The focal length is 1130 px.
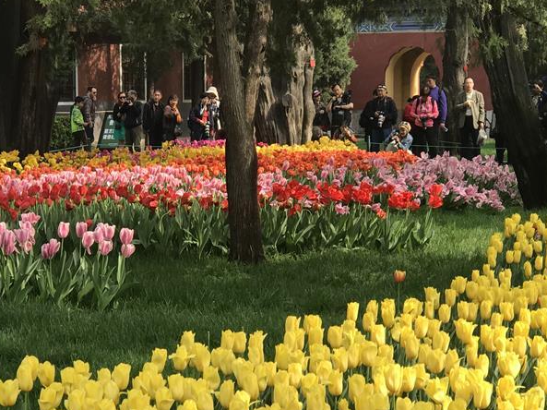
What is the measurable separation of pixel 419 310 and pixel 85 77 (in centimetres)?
3459

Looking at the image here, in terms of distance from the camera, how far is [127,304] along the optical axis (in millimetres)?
7078

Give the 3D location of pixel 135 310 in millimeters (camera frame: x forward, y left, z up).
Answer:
(6775, 837, -639)

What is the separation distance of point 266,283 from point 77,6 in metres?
3.18

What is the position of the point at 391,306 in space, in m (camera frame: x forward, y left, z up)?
(4.77, -0.50, -0.43)

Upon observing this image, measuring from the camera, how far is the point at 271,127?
68.7 ft

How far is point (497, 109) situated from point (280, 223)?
4.33 m

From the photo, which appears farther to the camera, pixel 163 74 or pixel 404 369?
pixel 163 74

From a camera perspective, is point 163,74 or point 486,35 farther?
point 163,74

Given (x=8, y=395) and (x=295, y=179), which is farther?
(x=295, y=179)

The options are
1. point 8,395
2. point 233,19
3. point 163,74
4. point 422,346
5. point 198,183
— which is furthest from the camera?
point 163,74

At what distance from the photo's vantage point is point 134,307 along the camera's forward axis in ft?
22.9

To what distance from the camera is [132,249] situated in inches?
281

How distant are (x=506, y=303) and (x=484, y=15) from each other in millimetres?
5168

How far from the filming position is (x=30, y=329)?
616cm

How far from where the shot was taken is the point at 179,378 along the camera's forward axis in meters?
3.46

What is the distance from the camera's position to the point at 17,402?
365 cm

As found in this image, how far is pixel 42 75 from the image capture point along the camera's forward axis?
16.4 meters

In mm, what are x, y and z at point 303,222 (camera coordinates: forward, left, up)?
(9566, -258, -145)

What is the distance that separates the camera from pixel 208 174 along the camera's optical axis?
12.1 metres

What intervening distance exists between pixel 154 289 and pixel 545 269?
2.53 meters

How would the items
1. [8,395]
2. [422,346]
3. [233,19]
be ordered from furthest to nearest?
1. [233,19]
2. [422,346]
3. [8,395]

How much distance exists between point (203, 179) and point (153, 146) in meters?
11.4
